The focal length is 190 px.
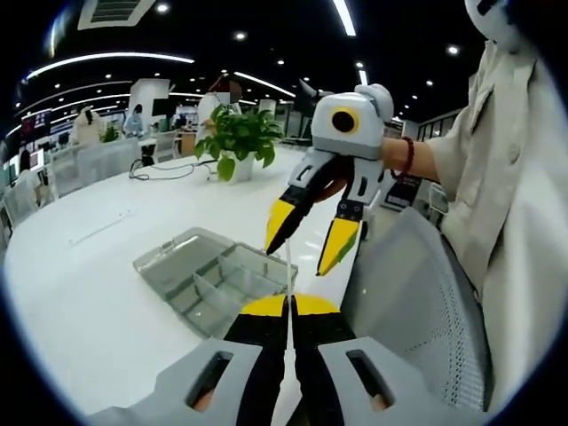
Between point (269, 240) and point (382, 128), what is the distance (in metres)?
0.158

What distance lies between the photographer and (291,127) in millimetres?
5206

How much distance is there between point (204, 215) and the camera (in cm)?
46.9

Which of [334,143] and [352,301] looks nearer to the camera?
[334,143]

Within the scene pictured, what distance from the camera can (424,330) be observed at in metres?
0.126

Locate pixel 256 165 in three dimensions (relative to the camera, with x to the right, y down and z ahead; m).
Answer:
(-0.185, -0.274, 1.070)

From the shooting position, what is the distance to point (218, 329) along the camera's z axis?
0.199 meters

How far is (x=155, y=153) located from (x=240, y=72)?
11.804ft

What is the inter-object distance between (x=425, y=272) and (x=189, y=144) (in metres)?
4.492

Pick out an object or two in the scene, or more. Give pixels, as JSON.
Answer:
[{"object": "clear divider", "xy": [288, 264]}]

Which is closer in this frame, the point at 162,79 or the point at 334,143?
the point at 334,143

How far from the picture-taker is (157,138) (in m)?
2.270

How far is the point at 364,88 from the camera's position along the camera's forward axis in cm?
16.3

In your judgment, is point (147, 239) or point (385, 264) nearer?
point (385, 264)

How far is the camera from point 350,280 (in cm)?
33.1

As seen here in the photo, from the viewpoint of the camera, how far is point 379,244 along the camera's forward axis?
0.331m

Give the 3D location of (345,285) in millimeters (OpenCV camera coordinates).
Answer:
(102, 131, 305)
